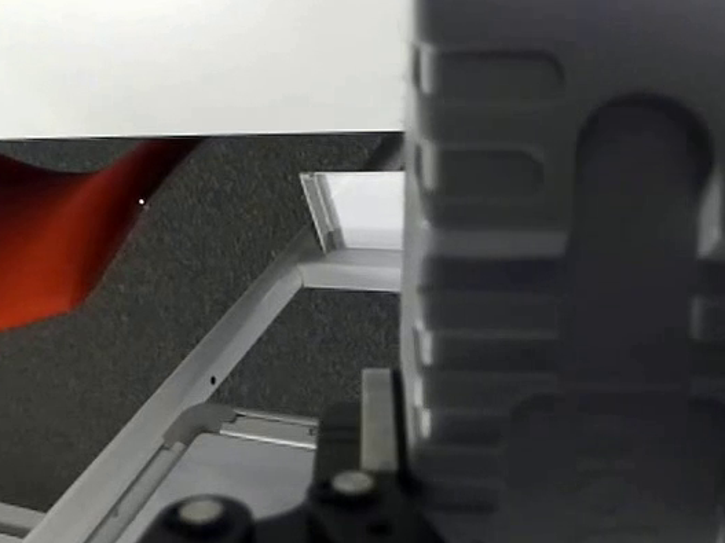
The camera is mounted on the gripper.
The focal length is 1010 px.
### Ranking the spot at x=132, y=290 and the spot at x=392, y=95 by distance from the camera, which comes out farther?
The spot at x=132, y=290 is the more distant one.

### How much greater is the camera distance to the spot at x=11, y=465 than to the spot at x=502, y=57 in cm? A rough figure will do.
271 centimetres behind.

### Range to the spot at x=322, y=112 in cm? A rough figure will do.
Around 64 centimetres.

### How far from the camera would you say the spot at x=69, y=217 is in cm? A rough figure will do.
Somewhere near 116 centimetres.

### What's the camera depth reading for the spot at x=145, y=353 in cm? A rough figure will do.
The depth is 219 centimetres.

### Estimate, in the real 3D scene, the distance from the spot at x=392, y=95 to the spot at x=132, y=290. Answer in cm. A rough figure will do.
Around 156 centimetres, point to point.

